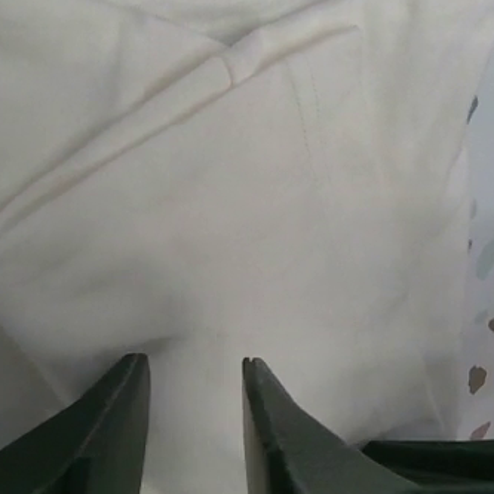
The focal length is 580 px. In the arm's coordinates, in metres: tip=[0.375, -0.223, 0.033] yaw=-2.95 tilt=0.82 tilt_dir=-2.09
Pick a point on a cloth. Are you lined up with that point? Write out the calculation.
Cloth: pixel (208, 163)
Going straight down, the gripper lands at: (153, 342)
Error right in the picture ≈ 0.018 m
Error up in the picture ≈ 0.050 m
Picture right, in the arm's axes = (cos(yaw), sin(yaw)) = (cos(-2.95), sin(-2.95)) = (-0.982, -0.190)
Picture up, in the arm's axes = (-sin(yaw), cos(yaw)) = (0.190, -0.982)
Move = error right × picture right + error up × picture up = 0.018 × (-0.982, -0.190) + 0.050 × (0.190, -0.982) = (-0.008, -0.053) m
Target = tip + move = (0.375, -0.223) + (-0.008, -0.053) = (0.367, -0.276) m
Distance to move = √((-0.008)² + (-0.053)²) = 0.054 m
Lined up (within 0.02 m)? 0.054 ≥ 0.02, so no
